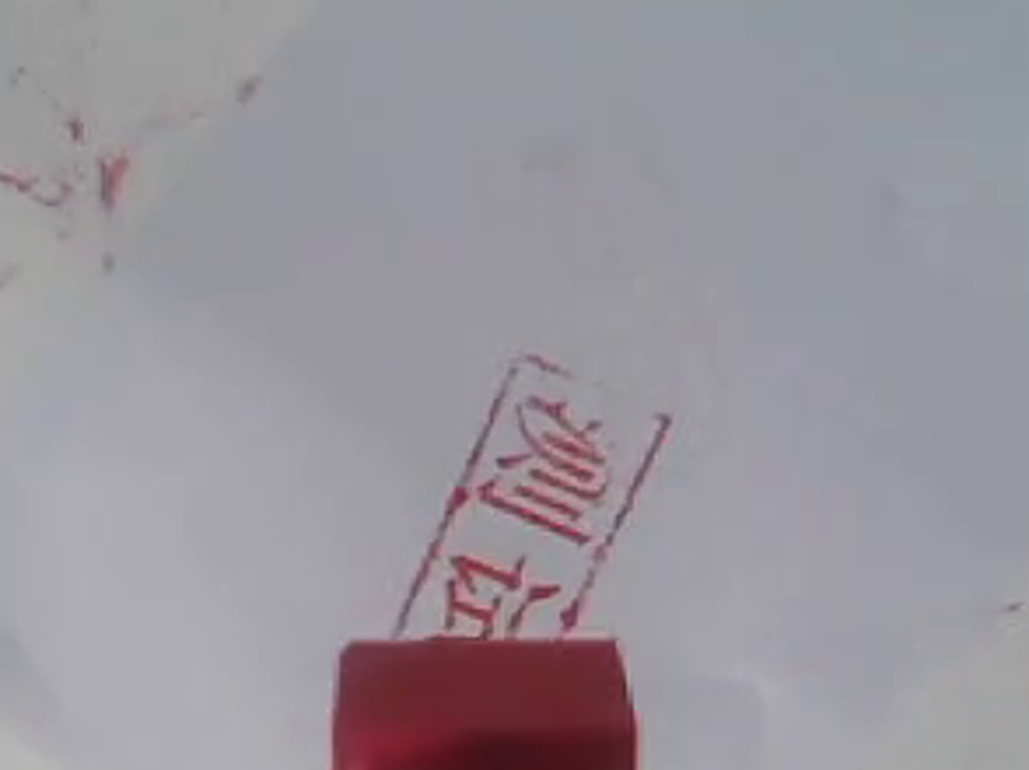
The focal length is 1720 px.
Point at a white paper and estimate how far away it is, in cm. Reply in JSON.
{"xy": [820, 204], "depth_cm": 19.3}
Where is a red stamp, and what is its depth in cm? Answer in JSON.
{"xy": [561, 456], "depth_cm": 19.6}
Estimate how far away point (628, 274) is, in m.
0.192
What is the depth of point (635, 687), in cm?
20.6
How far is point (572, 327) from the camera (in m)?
0.193
